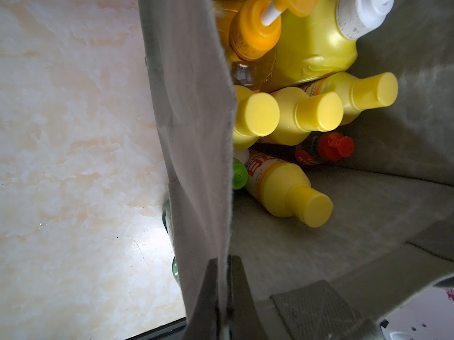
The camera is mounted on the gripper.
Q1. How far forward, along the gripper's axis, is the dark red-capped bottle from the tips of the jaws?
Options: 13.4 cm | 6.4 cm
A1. 13.4 cm

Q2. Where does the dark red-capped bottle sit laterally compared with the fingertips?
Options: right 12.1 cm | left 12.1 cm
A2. right 12.1 cm

